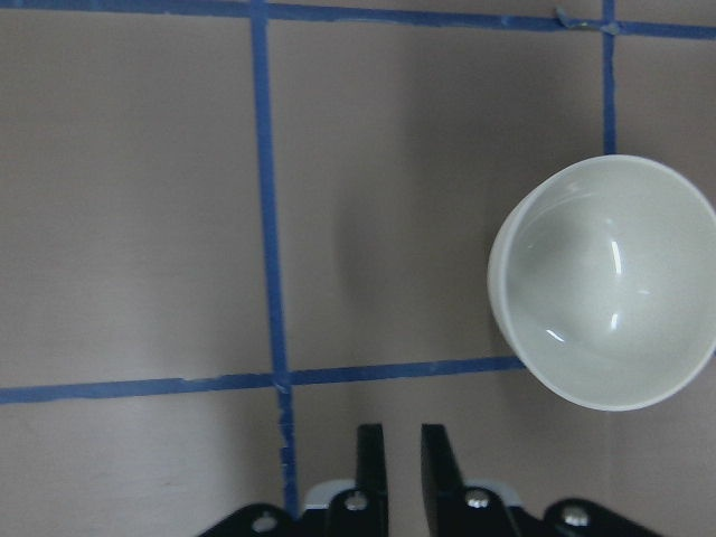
### i need the depth for pixel (30,199)
Round it.
32 cm

### Give me the depth of pixel (508,135). Round it.
37 cm

### How far from pixel (30,199) is pixel (508,135)? Round it.
31 cm

### Do you think pixel (657,122) or pixel (123,77) is closer to the camera?
Pixel (123,77)

### what is distance of pixel (284,207) to the camera
Round it.
35 cm

### Estimate how far from the lens pixel (97,63) is. Round it.
32 cm

### Can you estimate how far pixel (548,332) is from pixel (657,122)? Round it.
17 cm

